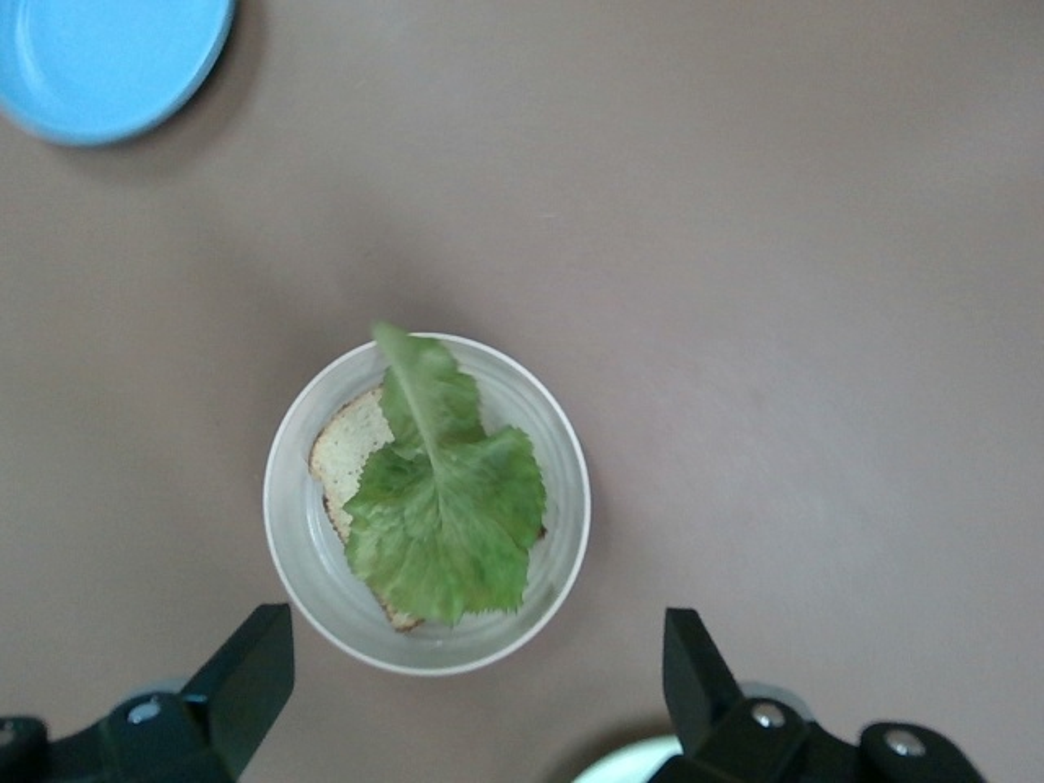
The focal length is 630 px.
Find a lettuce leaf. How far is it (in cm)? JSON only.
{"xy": [442, 508], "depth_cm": 32.9}
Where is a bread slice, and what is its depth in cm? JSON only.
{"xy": [349, 457], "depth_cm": 38.4}
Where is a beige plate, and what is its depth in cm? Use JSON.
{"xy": [302, 563], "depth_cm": 38.5}
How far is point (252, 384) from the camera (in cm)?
41.6
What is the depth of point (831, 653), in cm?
35.3
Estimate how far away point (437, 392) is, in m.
0.347
